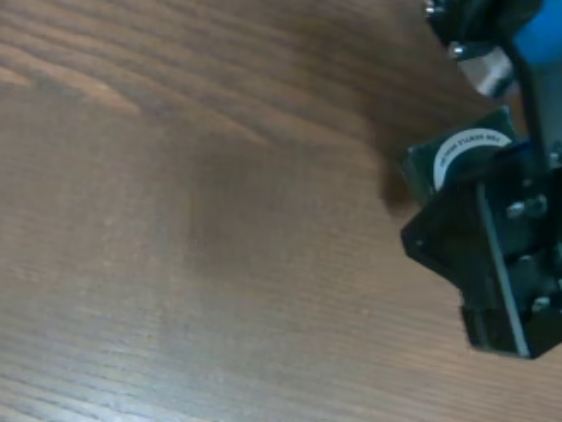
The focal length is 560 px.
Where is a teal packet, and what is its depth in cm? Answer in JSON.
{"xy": [439, 158], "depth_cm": 30.1}
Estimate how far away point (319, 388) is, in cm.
31.4
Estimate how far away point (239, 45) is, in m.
0.321
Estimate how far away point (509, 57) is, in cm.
17.9
